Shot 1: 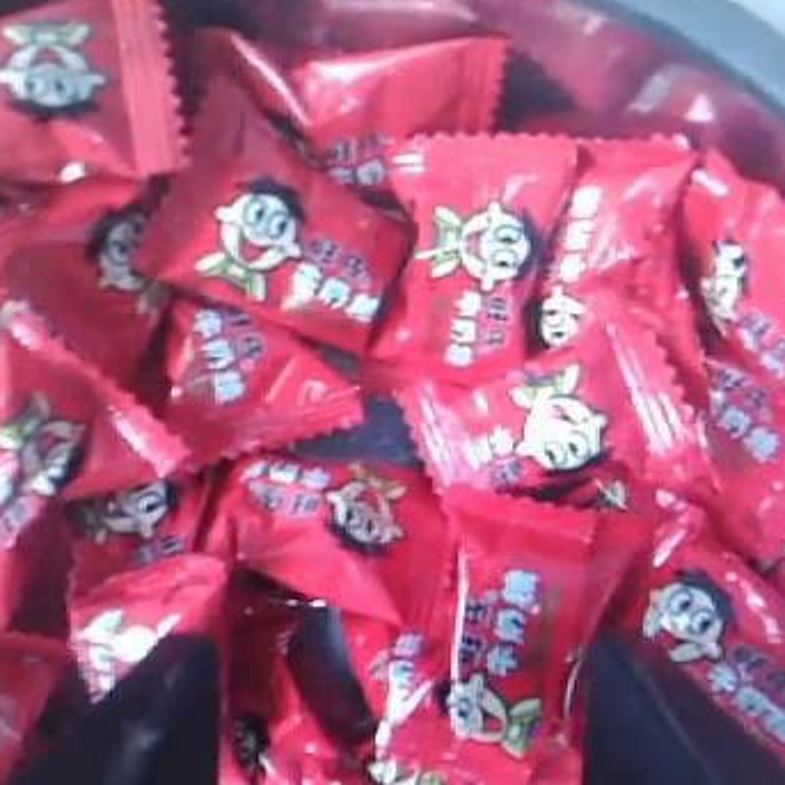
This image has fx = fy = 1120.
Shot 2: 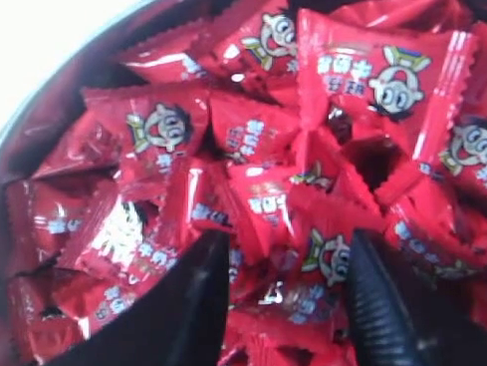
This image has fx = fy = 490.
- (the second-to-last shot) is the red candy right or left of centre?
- Left.
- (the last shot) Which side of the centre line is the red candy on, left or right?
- Right.
